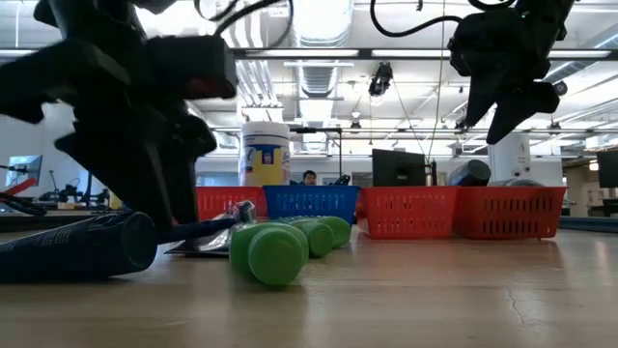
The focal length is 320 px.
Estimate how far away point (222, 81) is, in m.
0.240
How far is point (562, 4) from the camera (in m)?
0.345
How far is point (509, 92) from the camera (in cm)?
41.0
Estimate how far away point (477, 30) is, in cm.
31.8
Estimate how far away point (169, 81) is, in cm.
23.3
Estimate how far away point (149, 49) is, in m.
0.218
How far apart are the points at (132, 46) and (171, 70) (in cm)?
3.1
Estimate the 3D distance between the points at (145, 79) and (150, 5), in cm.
6.5
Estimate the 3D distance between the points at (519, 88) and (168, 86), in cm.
40.5
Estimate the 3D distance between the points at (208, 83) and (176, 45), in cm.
3.3
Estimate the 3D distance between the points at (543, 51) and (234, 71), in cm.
33.5
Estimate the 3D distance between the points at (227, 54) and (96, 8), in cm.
9.5
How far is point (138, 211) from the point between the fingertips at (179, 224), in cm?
3.3
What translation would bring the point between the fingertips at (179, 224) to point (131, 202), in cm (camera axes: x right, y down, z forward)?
-1.8, -1.8, -2.8
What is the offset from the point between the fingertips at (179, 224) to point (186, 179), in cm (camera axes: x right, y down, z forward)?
-0.6, -3.2, 3.0
